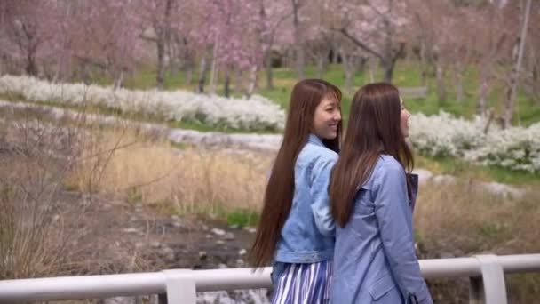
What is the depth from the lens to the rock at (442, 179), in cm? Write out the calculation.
Opposite edges: (432, 179), (455, 179)
Physical size across the line of sight ≈ 21.8 cm
Size in pixels = 455 − 432 = 23 px
Focal length ≈ 930 px
Depth = focal length × physical size ÷ size in pixels = 930 × 21.8 ÷ 23 = 881.5 cm
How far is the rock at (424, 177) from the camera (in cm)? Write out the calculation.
Opposite edges: (415, 169), (426, 182)
Physical size across the line of sight ≈ 16.6 cm
Size in pixels = √((426 − 415)² + (182 − 169)²) = 17 px
Depth = focal length × physical size ÷ size in pixels = 930 × 16.6 ÷ 17 = 908.1 cm
